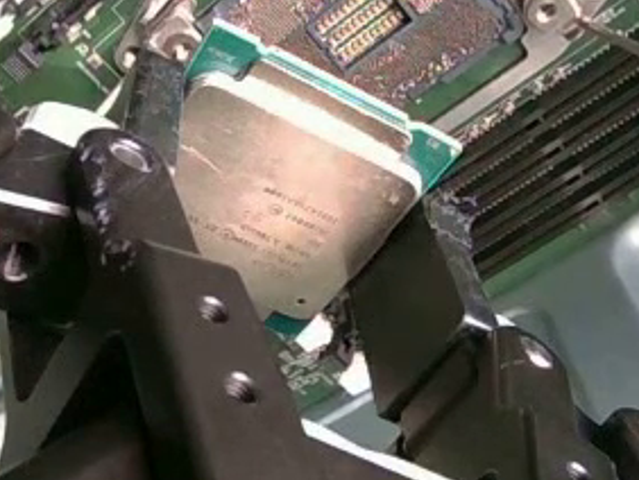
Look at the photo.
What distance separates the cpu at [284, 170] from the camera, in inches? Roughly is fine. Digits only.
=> 6
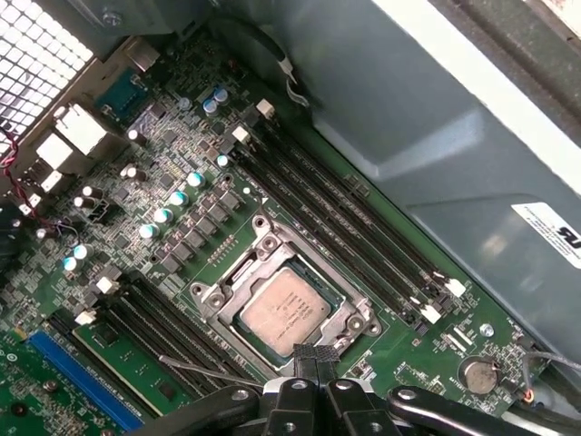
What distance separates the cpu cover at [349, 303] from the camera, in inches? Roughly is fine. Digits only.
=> 8
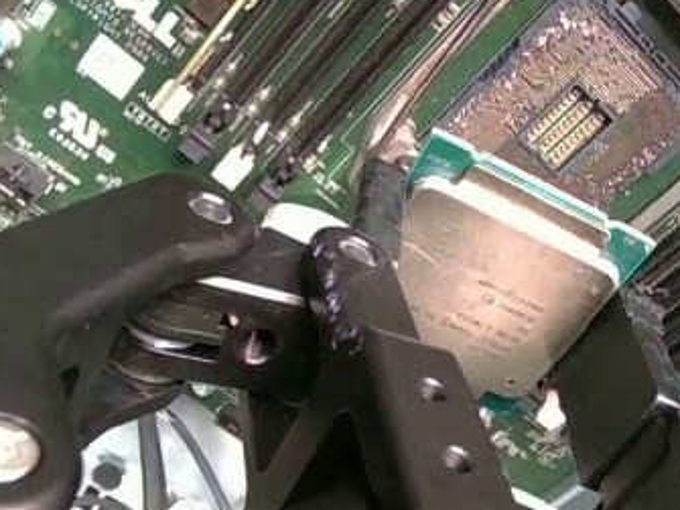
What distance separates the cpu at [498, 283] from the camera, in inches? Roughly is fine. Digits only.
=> 6
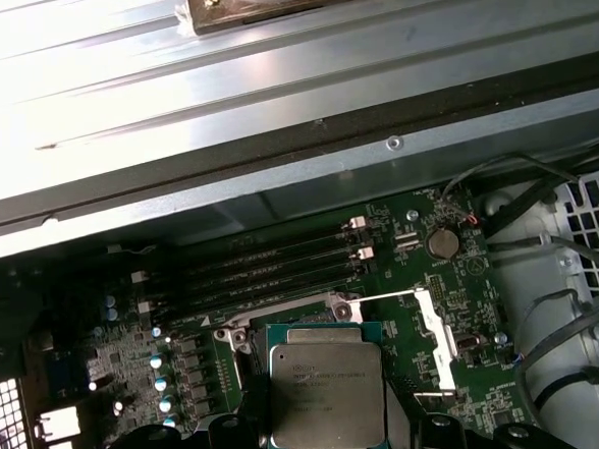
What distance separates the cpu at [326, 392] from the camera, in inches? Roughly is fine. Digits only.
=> 6
